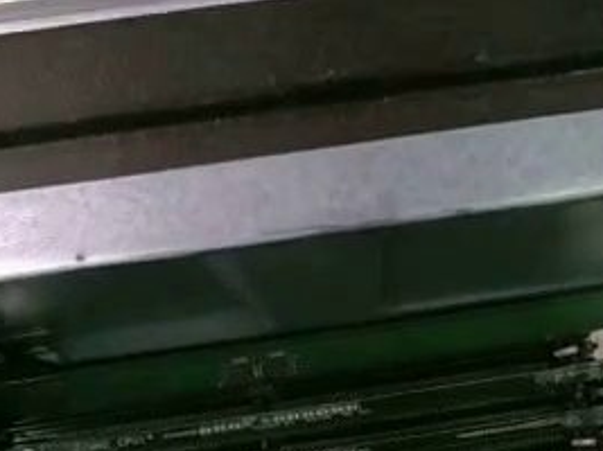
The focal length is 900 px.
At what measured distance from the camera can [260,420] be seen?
0.679ft

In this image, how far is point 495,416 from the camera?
203 mm

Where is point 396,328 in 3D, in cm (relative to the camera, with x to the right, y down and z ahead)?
(2.2, 2.4, 20.5)

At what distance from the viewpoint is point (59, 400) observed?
0.693ft

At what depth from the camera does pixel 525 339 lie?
20.7 centimetres

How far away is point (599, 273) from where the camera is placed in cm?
19.4

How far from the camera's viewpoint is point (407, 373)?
0.207 metres

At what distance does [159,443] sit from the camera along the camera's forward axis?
0.681 ft

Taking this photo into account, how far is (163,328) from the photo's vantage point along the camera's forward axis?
186mm

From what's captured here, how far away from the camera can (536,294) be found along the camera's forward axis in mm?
206

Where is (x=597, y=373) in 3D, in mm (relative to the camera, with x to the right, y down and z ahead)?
(66, 33, 195)

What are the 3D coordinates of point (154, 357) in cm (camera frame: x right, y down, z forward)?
(-3.4, 3.1, 21.2)
